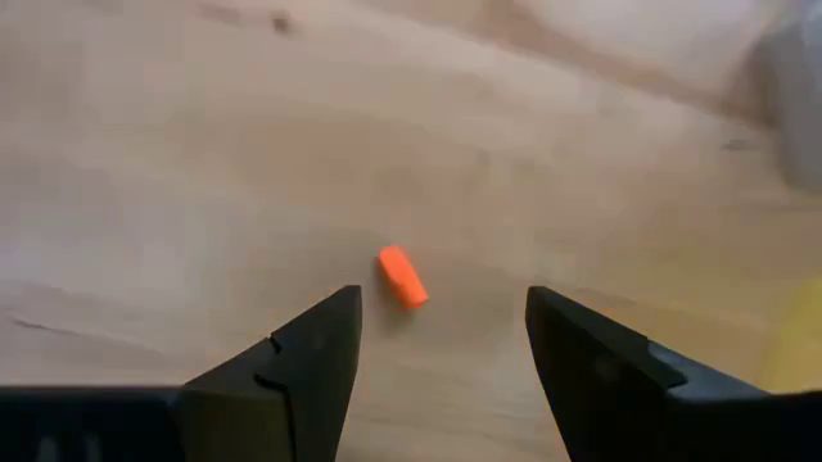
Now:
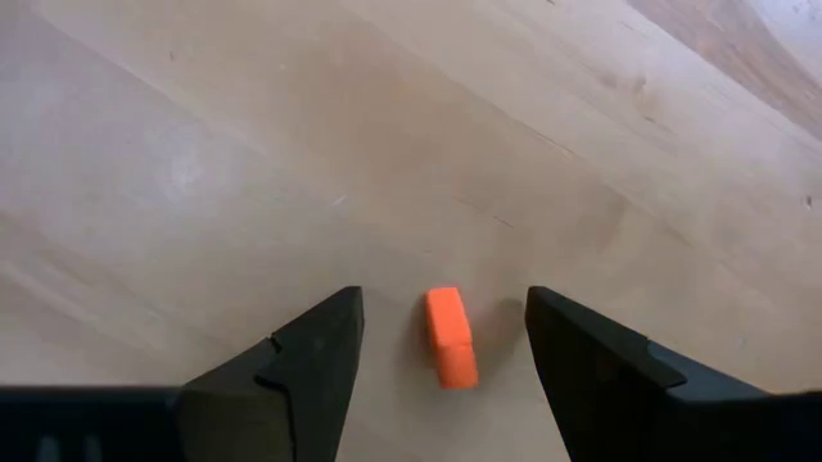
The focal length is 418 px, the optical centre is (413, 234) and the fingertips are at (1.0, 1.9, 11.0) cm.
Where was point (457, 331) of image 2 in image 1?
[406, 273]
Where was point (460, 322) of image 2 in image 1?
[406, 267]
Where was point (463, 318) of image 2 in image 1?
[408, 265]
